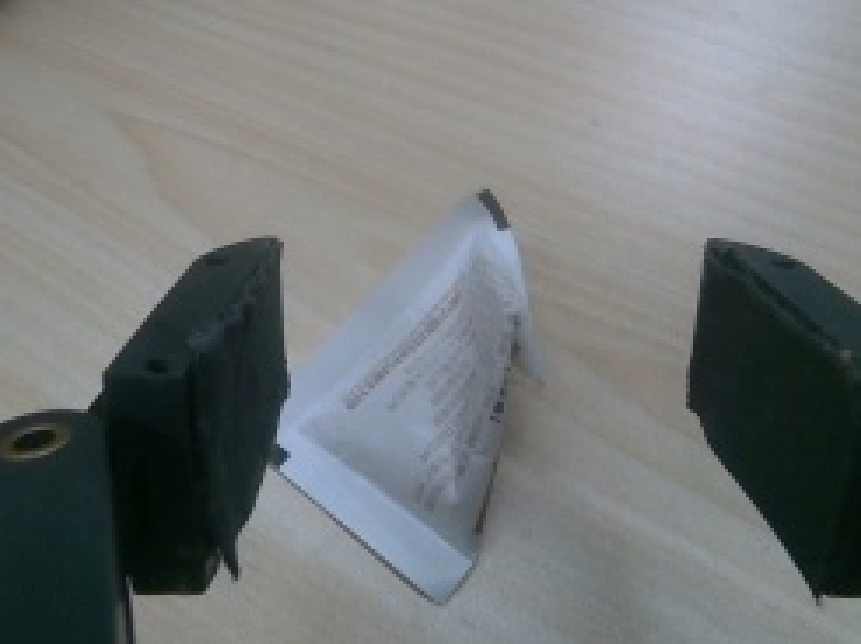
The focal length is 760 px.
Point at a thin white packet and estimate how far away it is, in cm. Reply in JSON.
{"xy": [390, 418], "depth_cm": 14.5}
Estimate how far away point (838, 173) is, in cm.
19.0
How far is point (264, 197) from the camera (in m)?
0.187
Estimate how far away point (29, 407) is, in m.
0.152
